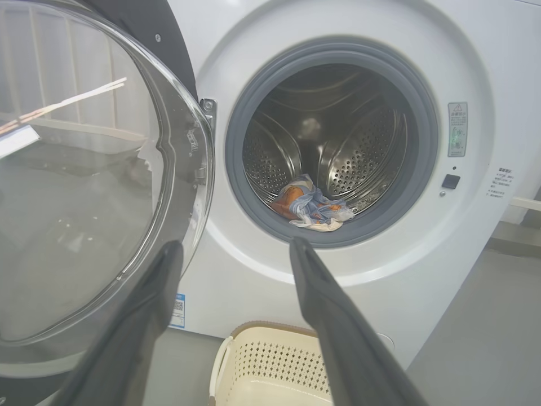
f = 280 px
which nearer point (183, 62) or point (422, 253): point (183, 62)
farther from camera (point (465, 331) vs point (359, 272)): point (465, 331)
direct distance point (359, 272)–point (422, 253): 11 cm
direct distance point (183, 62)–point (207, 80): 9 cm
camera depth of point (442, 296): 52 cm
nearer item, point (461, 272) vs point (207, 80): point (207, 80)
